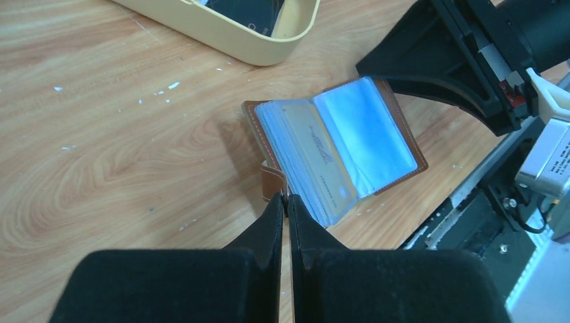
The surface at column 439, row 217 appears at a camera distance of twenty-nine centimetres.
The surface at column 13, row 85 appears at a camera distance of eighteen centimetres.
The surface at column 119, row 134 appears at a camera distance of nineteen centimetres.
